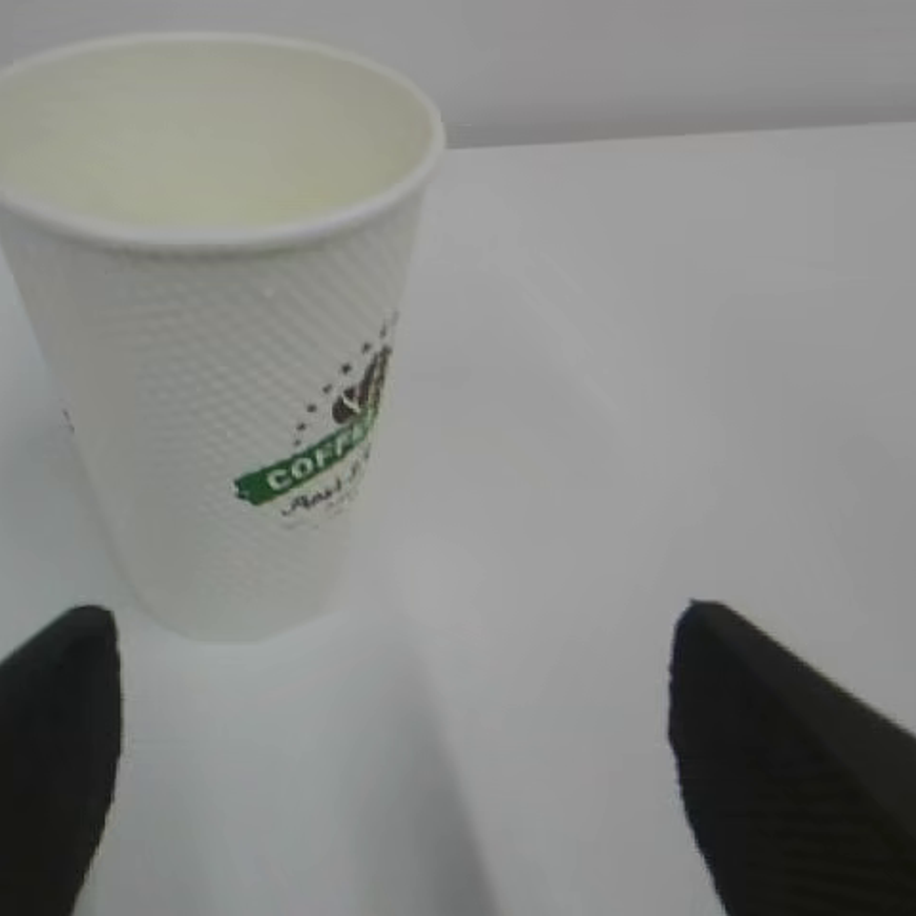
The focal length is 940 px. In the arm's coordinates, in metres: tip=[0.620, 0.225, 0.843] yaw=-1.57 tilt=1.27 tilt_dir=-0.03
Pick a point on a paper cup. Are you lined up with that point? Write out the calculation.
Paper cup: pixel (203, 199)
Where the gripper would land if lowered vertically: below the image
Offset right in the image ~ -0.044 m
Offset up in the image ~ 0.130 m
Image right, in the arm's axes = (cos(yaw), sin(yaw)) = (cos(-1.57), sin(-1.57)) = (0.001, -1.000)
Image up, in the arm's axes = (-sin(yaw), cos(yaw)) = (1.000, 0.001)
Move = offset right * image right + offset up * image up = -0.044 * (0.001, -1.000) + 0.130 * (1.000, 0.001) = (0.130, 0.044) m
Target = tip + move = (0.620, 0.225) + (0.130, 0.044) = (0.750, 0.269) m
Distance to move = sqrt(0.130**2 + 0.044**2) = 0.137 m
Lined up (within 0.02 m)? 0.137 >= 0.02, so no
